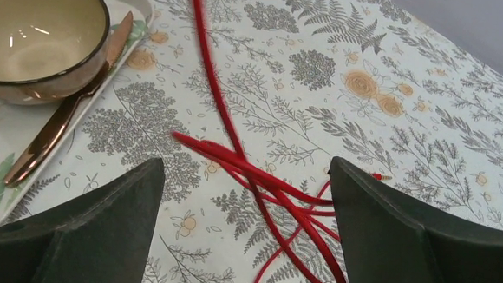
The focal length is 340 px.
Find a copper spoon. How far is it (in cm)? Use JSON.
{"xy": [51, 134], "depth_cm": 29.0}
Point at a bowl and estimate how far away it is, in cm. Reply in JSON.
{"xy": [42, 23], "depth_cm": 31.9}
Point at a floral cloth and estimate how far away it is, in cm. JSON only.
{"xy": [330, 71], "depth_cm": 40.2}
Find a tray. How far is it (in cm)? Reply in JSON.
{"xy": [3, 128], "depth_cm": 28.8}
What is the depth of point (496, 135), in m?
0.396
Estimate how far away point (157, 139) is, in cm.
31.6
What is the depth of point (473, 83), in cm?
43.8
